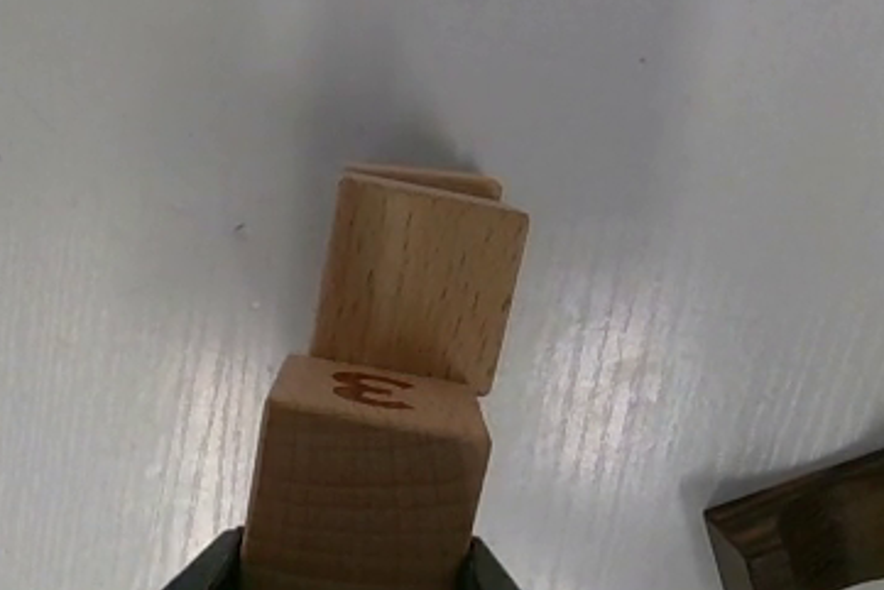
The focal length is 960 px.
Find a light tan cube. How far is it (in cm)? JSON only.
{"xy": [424, 260], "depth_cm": 14.5}
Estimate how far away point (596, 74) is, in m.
0.21
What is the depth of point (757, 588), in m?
0.22
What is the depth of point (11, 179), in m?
0.21
